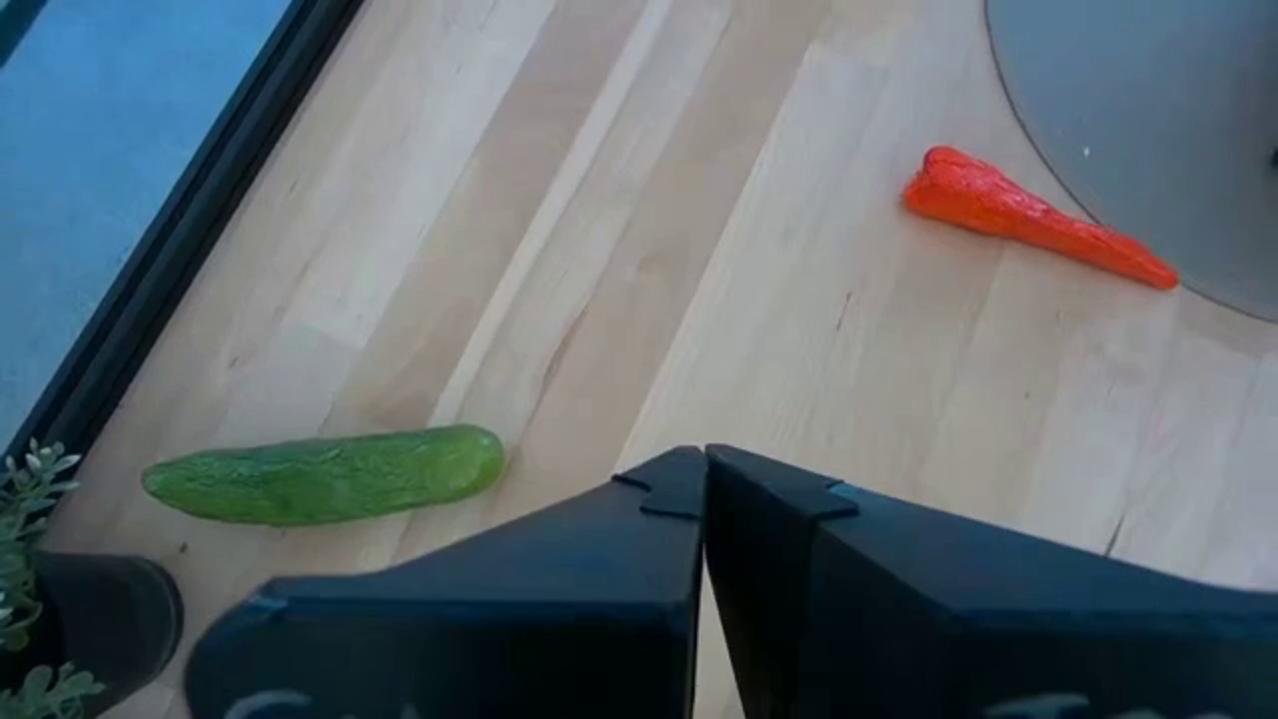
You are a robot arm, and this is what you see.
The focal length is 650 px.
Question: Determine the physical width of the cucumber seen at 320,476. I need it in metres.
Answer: About 0.039 m.

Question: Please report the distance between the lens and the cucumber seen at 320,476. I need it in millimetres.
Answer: About 284 mm.

